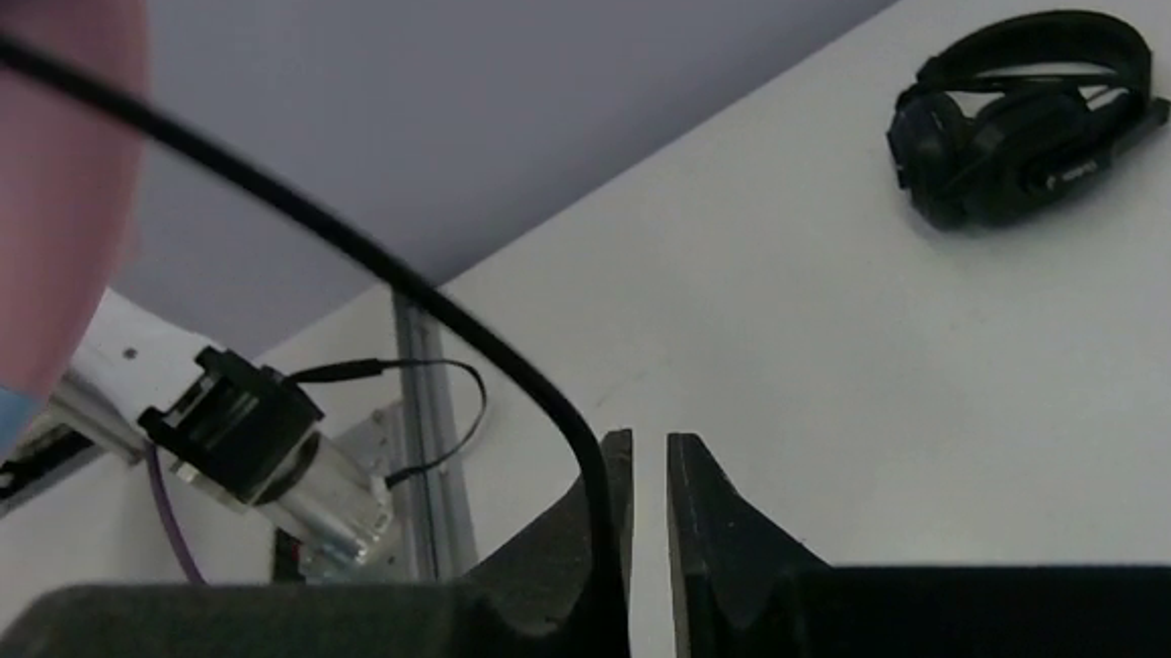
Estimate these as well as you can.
Okay, and how long is the ear cup at column 928, row 126?
Lengthwise, the ear cup at column 928, row 126 comes in at around 8.1 cm.
Tell me the distance between the camera and the ear cup at column 928, row 126.
Looking through the camera, the ear cup at column 928, row 126 is about 49.9 cm away.
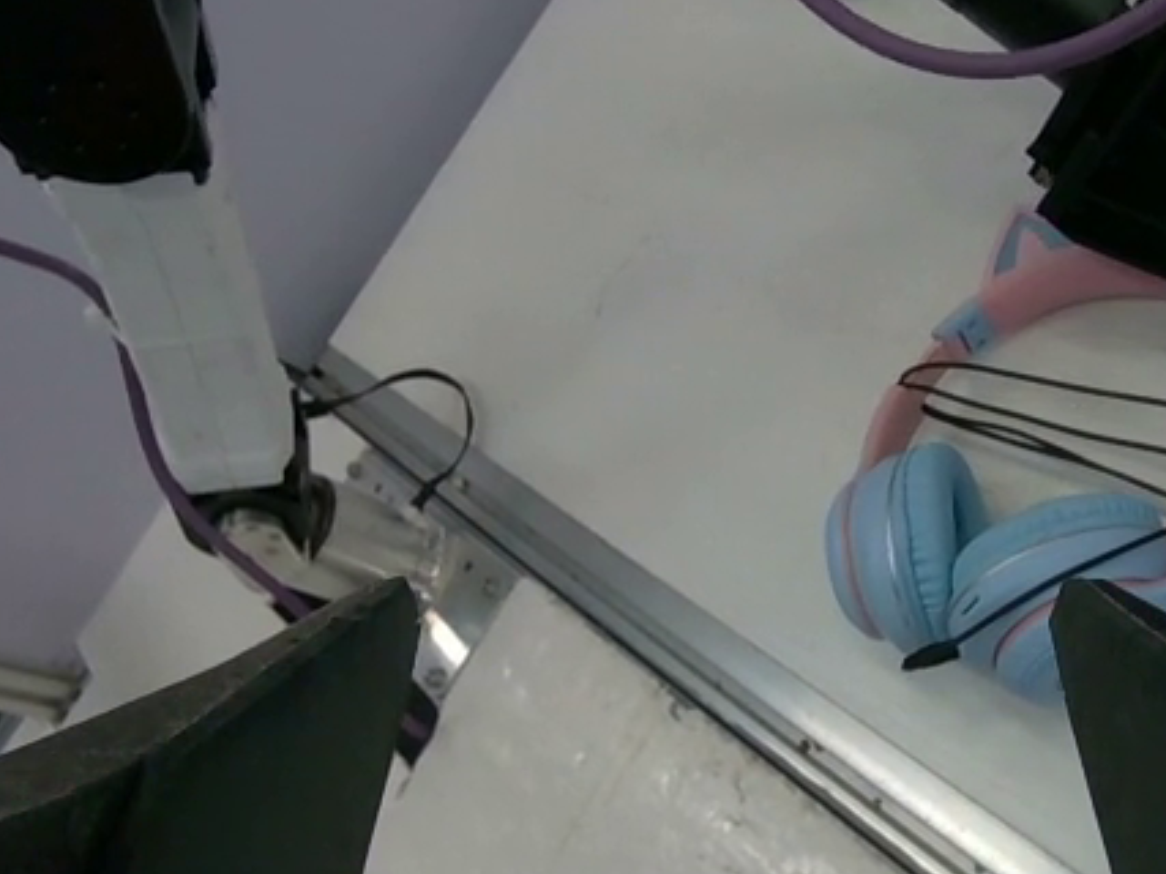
Tell me the distance between the camera and the ear cup at column 905, row 517.
Looking through the camera, the ear cup at column 905, row 517 is about 41.3 cm away.
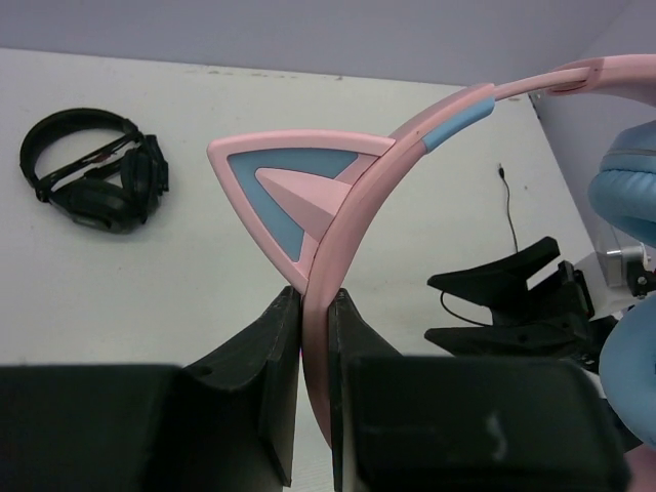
Tell me the distance between the camera and the pink-and-blue cat ear at column 288, row 179.
Looking through the camera, the pink-and-blue cat ear at column 288, row 179 is about 11.9 cm away.
